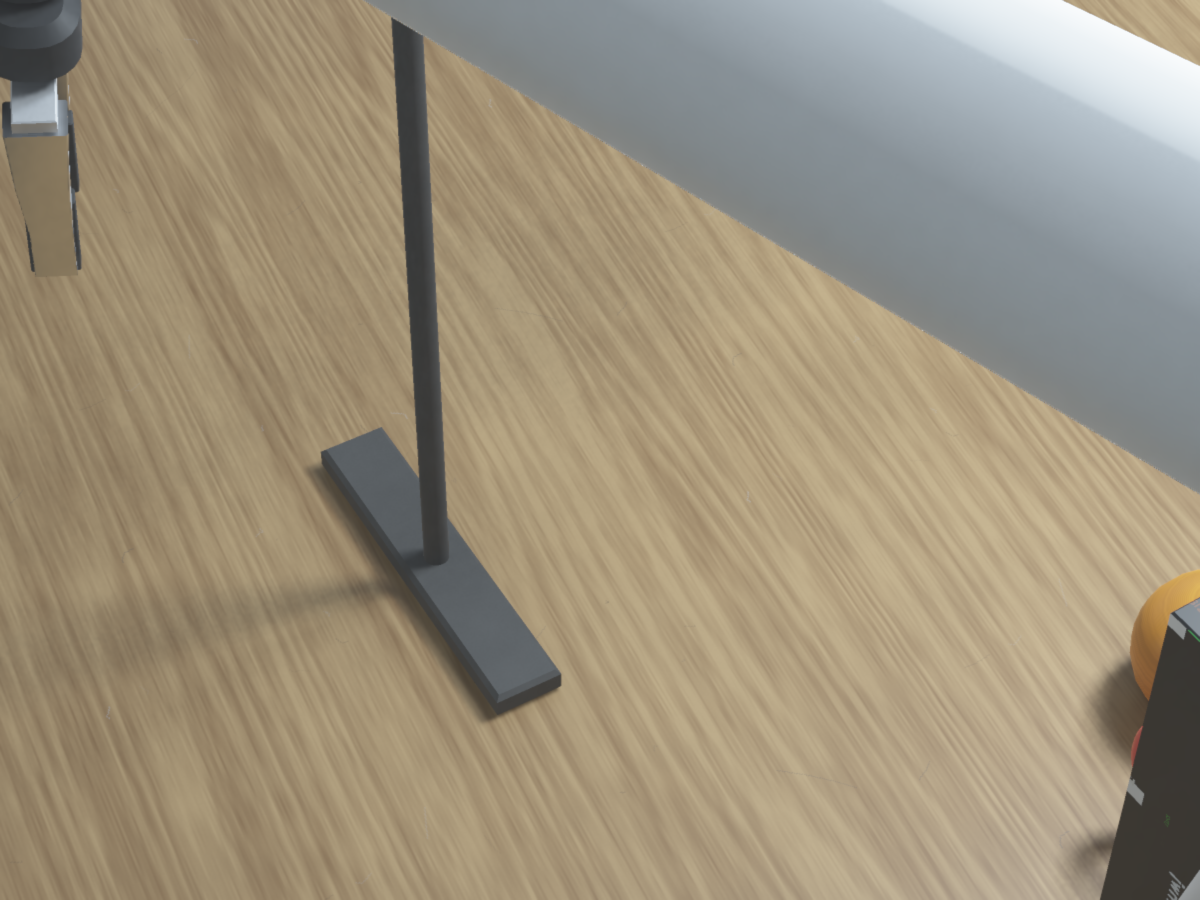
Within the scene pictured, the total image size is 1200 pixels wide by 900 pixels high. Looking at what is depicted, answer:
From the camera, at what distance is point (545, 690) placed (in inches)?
44.61

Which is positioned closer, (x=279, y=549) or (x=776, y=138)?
(x=776, y=138)

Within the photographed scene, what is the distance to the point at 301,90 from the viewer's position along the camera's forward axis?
1397mm

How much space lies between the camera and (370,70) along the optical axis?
1.41 meters

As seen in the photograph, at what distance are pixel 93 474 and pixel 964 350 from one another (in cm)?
72.4

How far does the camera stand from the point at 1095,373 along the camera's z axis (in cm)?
52.4

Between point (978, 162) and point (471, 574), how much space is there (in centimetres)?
65.1

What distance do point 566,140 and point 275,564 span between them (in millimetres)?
302

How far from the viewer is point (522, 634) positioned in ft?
3.75

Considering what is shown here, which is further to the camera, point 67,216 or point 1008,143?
point 67,216

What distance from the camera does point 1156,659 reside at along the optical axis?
1.10 metres

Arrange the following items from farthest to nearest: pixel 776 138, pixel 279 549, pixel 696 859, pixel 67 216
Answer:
1. pixel 279 549
2. pixel 696 859
3. pixel 67 216
4. pixel 776 138

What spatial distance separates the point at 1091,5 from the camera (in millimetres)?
1448

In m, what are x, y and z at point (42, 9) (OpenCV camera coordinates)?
(-0.181, -0.143, 0.902)

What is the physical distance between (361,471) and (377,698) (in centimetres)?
11.6

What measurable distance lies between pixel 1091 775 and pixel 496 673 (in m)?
0.24

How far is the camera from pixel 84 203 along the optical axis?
133.8 centimetres

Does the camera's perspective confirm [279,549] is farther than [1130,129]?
Yes

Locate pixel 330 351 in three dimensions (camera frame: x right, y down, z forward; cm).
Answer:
(-12.3, -4.5, 127.1)

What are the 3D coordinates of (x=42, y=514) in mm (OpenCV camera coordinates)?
(-241, 28, 1202)

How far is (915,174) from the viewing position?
0.55 metres

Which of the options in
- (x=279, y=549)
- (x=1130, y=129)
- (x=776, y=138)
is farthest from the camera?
(x=279, y=549)
